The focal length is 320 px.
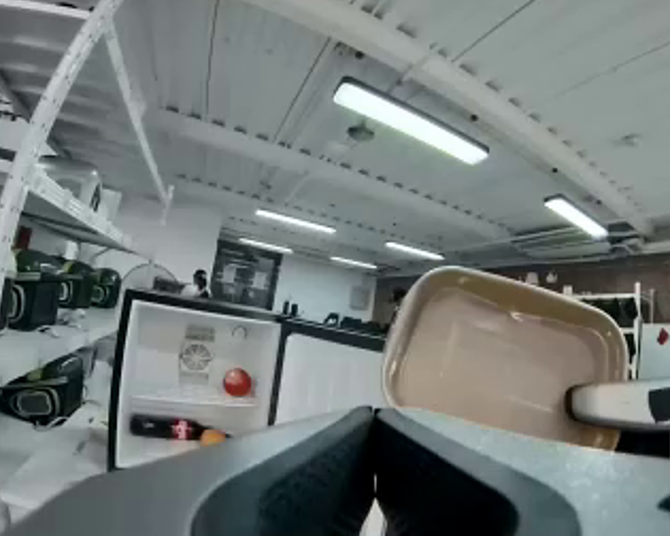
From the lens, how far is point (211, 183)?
4636mm

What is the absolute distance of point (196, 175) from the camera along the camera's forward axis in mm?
4437

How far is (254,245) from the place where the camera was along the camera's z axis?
5089mm

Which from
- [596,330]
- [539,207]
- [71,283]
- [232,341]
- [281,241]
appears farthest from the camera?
[281,241]

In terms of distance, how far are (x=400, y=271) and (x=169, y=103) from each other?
389.5 centimetres

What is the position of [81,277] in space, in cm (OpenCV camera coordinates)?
(-134.5, 6.2, 149.5)

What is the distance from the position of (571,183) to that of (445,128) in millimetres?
1908

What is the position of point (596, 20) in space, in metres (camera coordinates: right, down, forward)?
(1.333, -1.290, 1.077)

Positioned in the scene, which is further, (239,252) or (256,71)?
(239,252)

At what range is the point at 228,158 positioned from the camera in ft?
12.16

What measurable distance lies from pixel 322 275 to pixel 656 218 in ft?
15.84

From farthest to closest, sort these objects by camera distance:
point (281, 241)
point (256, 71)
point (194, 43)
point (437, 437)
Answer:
point (281, 241) → point (256, 71) → point (194, 43) → point (437, 437)

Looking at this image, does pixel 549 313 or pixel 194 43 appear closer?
pixel 549 313

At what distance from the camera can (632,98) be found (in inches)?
57.68

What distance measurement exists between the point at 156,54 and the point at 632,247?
218.17 inches

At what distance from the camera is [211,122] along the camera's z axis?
3.01 meters

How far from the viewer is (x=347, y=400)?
2.263 feet

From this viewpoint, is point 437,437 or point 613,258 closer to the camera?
point 437,437

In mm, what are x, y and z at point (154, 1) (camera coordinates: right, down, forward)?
(-1167, -1635, 1512)

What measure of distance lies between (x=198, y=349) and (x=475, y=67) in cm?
214.1

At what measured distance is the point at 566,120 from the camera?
191.8 cm

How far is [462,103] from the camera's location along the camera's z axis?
5.986ft

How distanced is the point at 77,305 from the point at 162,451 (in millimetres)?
1176
